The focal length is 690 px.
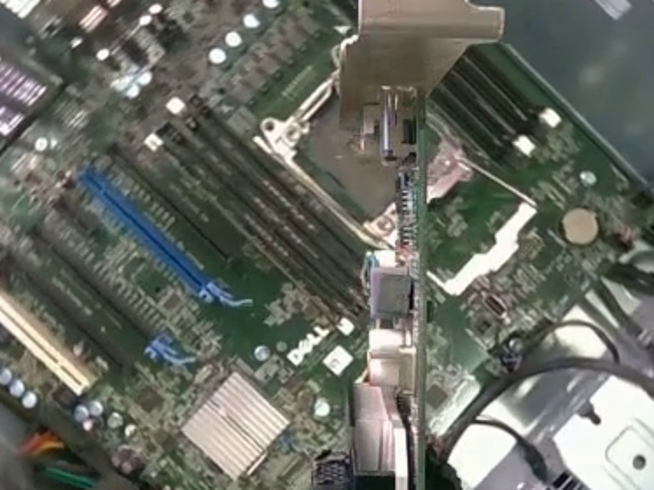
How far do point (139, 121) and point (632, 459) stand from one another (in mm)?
300

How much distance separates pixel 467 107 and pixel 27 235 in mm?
247

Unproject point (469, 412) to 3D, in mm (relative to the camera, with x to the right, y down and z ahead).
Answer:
(78, 92, 371)

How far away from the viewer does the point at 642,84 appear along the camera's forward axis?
29.6 centimetres

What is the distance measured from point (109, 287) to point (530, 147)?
0.781 feet

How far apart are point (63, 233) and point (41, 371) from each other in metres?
0.076

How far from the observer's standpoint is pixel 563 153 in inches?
14.92

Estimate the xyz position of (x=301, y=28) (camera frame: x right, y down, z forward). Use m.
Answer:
(-0.013, -0.117, 0.379)

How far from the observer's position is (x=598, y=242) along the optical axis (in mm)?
377

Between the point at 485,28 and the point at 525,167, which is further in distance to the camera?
the point at 525,167

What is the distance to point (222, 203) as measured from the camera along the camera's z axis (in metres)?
0.377

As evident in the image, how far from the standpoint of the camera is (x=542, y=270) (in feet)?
1.238

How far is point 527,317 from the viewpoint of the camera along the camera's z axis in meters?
0.376

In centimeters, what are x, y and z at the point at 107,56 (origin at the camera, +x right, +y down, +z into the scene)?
(-11.8, -10.1, 38.0)

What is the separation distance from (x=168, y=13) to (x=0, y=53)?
9.8cm

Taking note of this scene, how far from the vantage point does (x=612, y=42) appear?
29.1 cm

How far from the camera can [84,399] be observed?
37.5cm

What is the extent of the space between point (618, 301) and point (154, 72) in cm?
29.2

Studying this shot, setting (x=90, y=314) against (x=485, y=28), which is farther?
(x=90, y=314)

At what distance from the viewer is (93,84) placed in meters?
0.383

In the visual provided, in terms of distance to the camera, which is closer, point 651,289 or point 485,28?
point 485,28
